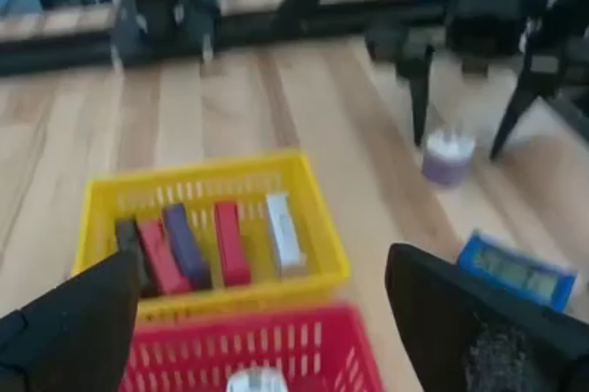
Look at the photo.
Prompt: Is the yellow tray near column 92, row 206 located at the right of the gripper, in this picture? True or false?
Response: false

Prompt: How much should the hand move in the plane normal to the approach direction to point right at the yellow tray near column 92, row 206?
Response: left 9.9 cm and down 6.9 cm

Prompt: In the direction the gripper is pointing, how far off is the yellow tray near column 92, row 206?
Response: about 19.7 cm

